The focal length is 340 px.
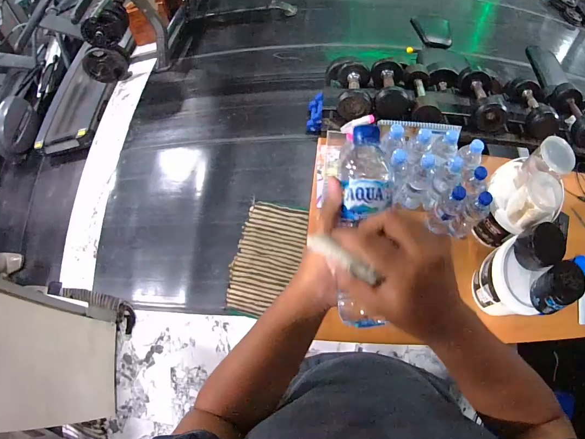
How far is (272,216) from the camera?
6.187 ft

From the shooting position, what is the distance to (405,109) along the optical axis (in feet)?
3.01

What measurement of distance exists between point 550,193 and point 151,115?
258.1 cm

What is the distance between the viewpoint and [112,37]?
2.10 meters

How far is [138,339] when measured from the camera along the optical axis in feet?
5.59

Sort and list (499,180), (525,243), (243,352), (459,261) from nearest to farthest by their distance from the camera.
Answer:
(243,352) → (525,243) → (499,180) → (459,261)

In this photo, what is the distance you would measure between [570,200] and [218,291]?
66.77 inches

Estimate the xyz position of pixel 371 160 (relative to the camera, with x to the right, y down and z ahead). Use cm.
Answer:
(8.5, -6.5, 35.7)

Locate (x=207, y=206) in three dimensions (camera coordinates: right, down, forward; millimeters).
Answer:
(-522, -79, 2015)

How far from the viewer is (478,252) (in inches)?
33.80

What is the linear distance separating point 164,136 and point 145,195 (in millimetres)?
462

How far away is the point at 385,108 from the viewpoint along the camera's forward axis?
3.068ft

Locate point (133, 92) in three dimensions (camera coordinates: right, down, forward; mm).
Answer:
(-1415, -1081, 2524)

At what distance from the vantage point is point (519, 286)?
616 mm

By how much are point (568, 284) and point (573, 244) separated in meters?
0.52

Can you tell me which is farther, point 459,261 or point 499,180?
point 459,261

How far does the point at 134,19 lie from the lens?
233.4 cm

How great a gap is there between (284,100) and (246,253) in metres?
1.13

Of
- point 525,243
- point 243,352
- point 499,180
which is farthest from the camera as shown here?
point 499,180

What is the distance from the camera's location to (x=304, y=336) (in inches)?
15.37

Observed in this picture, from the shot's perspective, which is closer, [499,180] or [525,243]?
[525,243]

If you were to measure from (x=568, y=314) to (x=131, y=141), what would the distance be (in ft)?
8.91
